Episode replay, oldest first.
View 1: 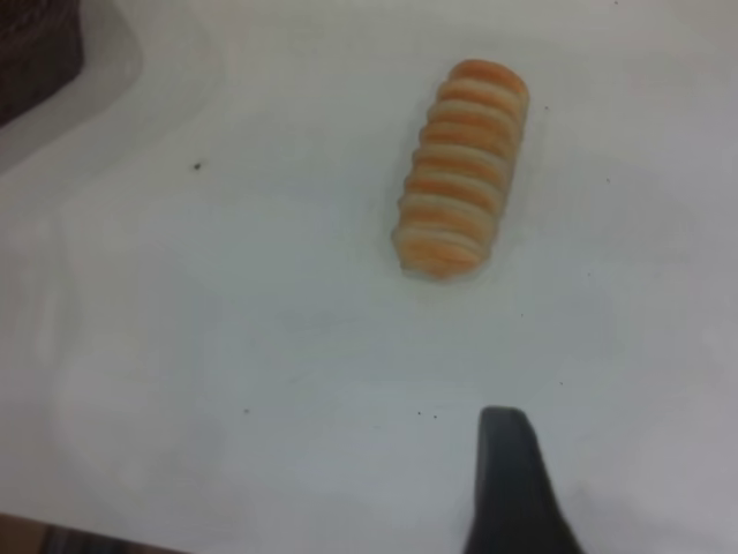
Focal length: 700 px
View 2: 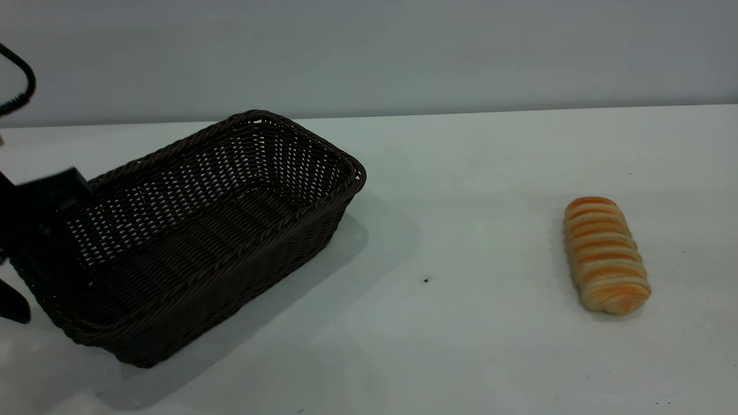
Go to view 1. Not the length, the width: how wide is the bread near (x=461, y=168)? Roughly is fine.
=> Roughly 64mm
